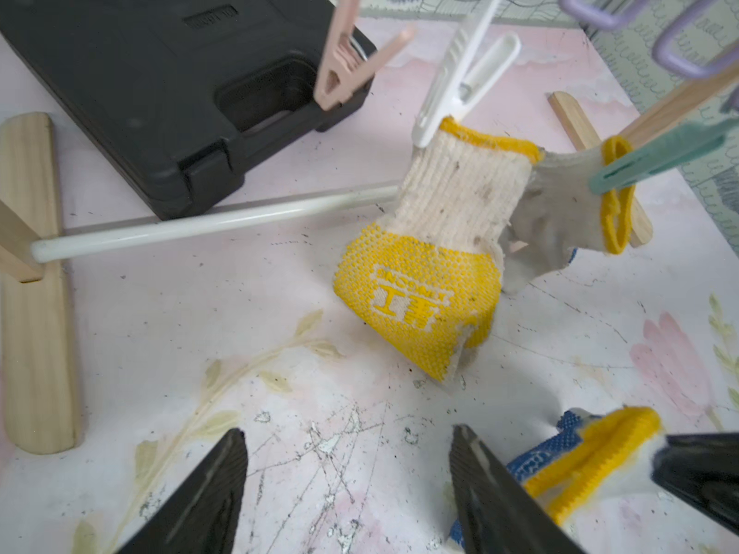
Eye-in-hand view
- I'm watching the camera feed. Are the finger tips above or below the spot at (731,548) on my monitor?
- above
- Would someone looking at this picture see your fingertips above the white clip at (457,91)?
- no
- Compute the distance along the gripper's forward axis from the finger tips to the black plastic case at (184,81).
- 184 millimeters
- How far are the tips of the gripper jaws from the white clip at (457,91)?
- 154 millimeters
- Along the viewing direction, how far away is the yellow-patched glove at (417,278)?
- 203 millimeters
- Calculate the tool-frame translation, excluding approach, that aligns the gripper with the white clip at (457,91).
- 54 millimeters to the right; 92 millimeters up
